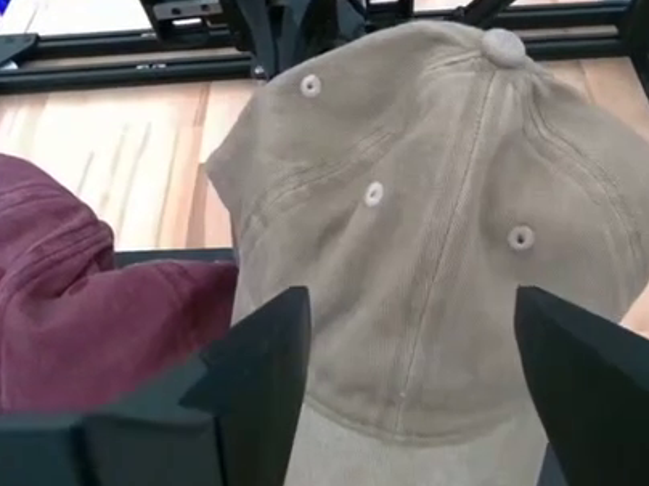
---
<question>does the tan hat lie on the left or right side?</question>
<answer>right</answer>
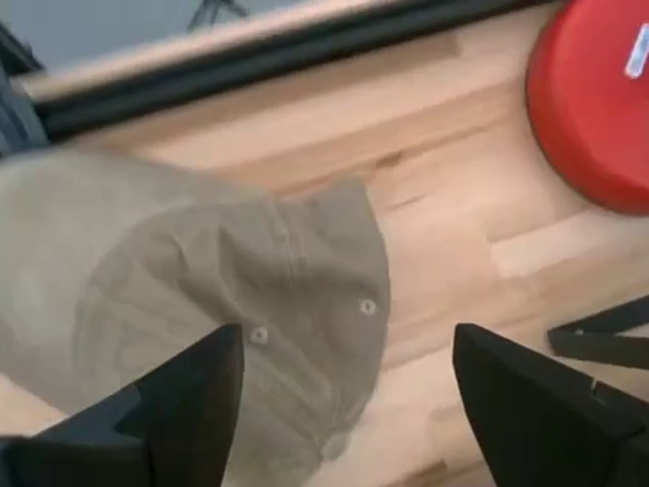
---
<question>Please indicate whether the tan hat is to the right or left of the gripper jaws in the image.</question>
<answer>left</answer>
